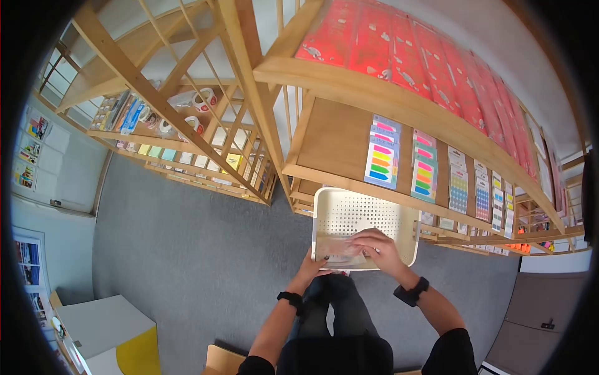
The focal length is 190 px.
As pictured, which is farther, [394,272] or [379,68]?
[394,272]

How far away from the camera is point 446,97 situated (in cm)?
12.5

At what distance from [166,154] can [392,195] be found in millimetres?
841

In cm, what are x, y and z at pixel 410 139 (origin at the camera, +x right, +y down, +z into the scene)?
(25.9, -14.3, 40.4)

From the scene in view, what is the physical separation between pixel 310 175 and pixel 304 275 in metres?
0.28

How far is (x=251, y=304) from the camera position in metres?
1.14

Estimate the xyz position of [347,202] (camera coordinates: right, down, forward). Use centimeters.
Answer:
(14.4, 1.7, 63.8)

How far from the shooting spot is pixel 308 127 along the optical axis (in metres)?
0.40

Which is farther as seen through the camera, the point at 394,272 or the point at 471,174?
the point at 471,174

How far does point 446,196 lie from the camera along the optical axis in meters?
0.38

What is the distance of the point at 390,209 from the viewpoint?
0.64 metres

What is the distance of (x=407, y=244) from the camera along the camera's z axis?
1.907 feet

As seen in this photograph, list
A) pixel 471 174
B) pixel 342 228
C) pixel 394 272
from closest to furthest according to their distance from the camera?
1. pixel 394 272
2. pixel 471 174
3. pixel 342 228

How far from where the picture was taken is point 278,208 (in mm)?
1297

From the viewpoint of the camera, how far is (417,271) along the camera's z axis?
126.3cm

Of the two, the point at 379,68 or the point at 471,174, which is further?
the point at 471,174

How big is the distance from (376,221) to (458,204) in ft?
1.00

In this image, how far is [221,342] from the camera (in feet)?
3.48

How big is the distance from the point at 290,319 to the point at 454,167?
573 mm

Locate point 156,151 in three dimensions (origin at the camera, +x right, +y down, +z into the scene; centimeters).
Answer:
(-65.6, -20.8, 64.7)

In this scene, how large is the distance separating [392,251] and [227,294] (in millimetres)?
1197

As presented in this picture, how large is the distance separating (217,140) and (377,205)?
2.136ft

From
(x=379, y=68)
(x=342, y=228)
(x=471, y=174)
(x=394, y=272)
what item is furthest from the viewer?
(x=342, y=228)
